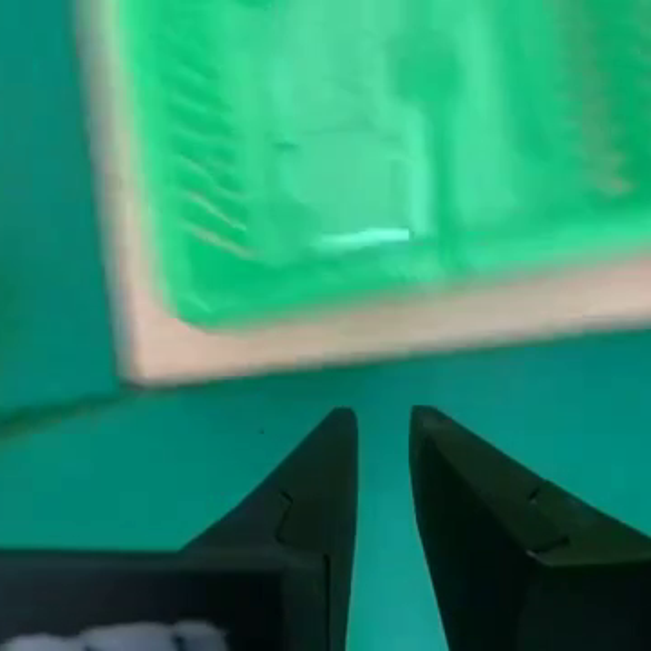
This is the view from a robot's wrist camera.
**Question:** To reach the green basket at x=396, y=145, how far do I go left or right, up or down, forward or back, in centimetres? Roughly is fine. Leave out the unit. Use signs: + is right and up and forward.
**Answer:** [+1, +5, +7]

